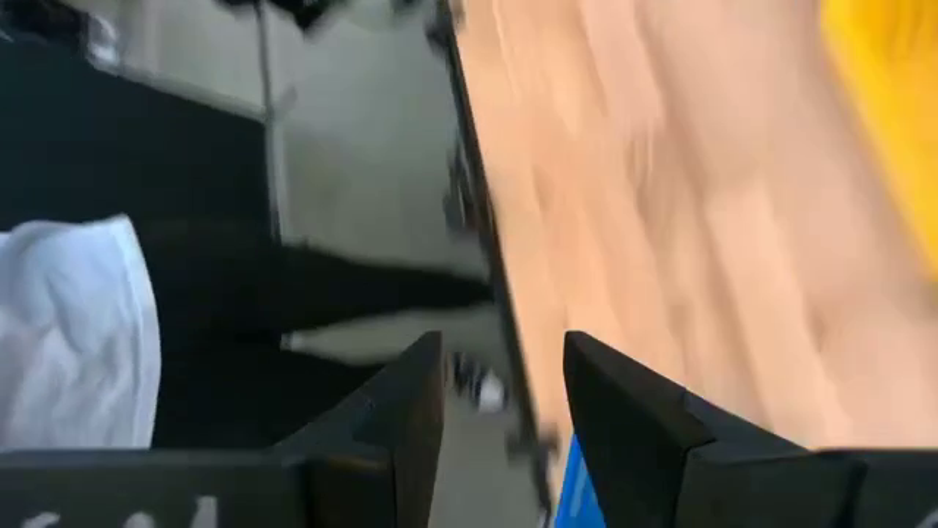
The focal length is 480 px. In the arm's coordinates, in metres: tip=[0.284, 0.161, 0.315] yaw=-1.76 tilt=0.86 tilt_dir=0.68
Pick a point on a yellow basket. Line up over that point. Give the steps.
Yellow basket: pixel (881, 31)
Where the gripper would land: (770, 342)
Offset right in the picture ≈ 0.075 m
Offset up in the picture ≈ 0.109 m
Picture right, in the arm's axes = (cos(yaw), sin(yaw)) = (cos(-1.76), sin(-1.76)) = (-0.188, -0.982)
Picture up, in the arm's axes = (-sin(yaw), cos(yaw)) = (0.982, -0.188)
Move = offset right × picture right + offset up × picture up = 0.075 × (-0.188, -0.982) + 0.109 × (0.982, -0.188) = (0.093, -0.094) m
Goal = tip + move = (0.284, 0.161) + (0.093, -0.094) = (0.377, 0.067) m
Length of the move = √(0.093² + (-0.094)²) = 0.132 m
Lined up before moving (within 0.02 m)? 0.132 ≥ 0.02, so no
